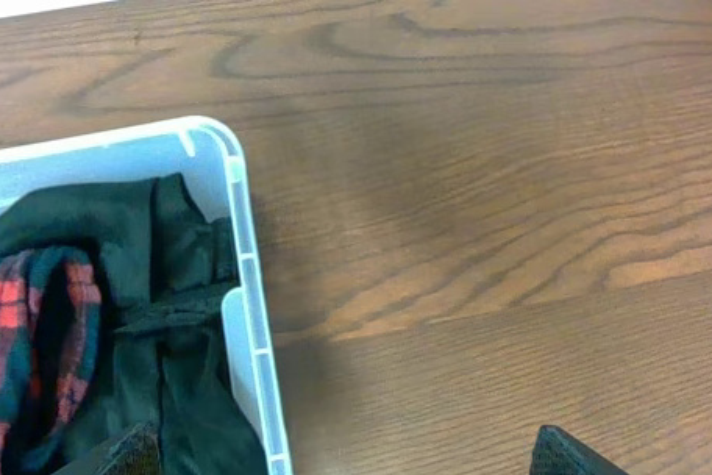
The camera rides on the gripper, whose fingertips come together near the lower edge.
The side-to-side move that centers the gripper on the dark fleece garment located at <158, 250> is 4.5 in left.
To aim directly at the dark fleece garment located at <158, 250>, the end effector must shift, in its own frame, down.
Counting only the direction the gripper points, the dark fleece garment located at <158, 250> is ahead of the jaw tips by 8.5 in.
